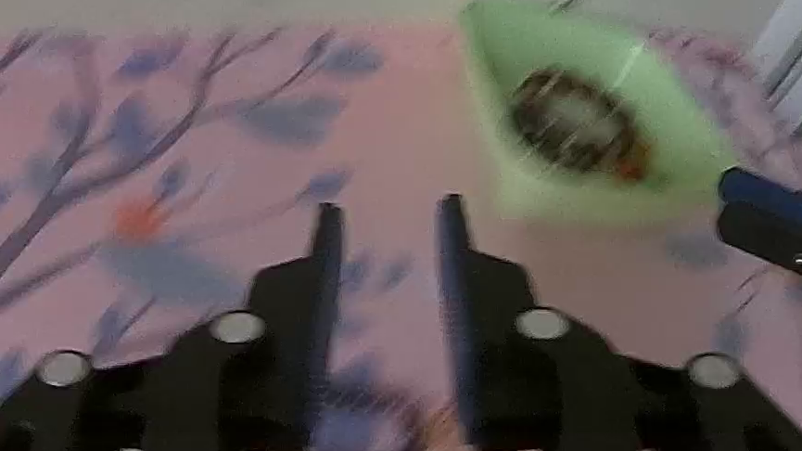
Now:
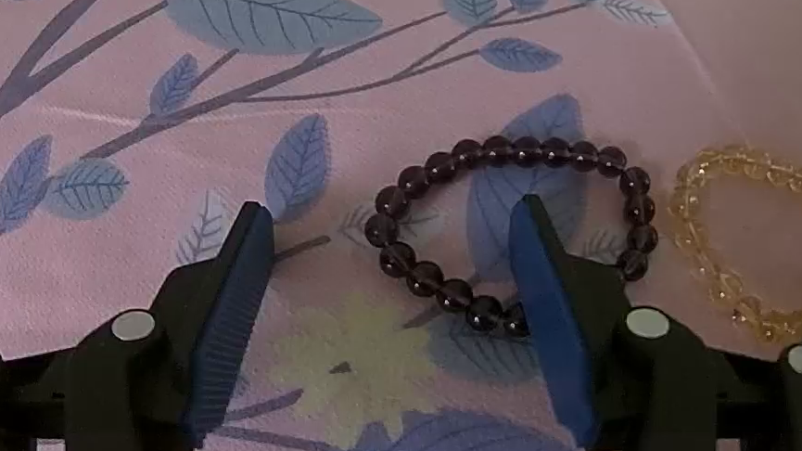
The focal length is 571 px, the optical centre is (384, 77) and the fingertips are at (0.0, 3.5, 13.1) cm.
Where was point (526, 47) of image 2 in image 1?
[349, 317]
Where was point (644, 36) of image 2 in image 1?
[436, 307]
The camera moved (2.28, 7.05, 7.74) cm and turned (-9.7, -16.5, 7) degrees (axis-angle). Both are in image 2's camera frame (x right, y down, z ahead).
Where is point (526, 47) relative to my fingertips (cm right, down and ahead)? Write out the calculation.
Match in image 1: (349, 317)
Lens distortion: too large to triangulate
Estimated depth ≈ 16.3 cm
Right of the camera = (x − centre x) × depth ÷ focal length = (526 − 384) × 16.3 ÷ 571 = 4.1 cm
Down from the camera = (y − centre y) × depth ÷ focal length = (47 − 77) × 16.3 ÷ 571 = -0.9 cm
Offset = (right, down, depth) − fingertips = (4.1, -0.9, 16.3) − (0.0, 3.5, 13.1) = (4.1, -4.4, 3.2) cm
Is that point where the fingertips would close? no
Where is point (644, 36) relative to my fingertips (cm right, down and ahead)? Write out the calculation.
Match in image 1: (436, 307)
Lens distortion: too large to triangulate
Estimated depth ≈ 16.6 cm
Right of the camera ≈ 8.2 cm
Down from the camera ≈ -1.3 cm
Offset = (right, down, depth) − fingertips = (8.2, -1.3, 16.6) − (0.0, 3.5, 13.1) = (8.2, -4.8, 3.5) cm
Is that point where the fingertips would close? no
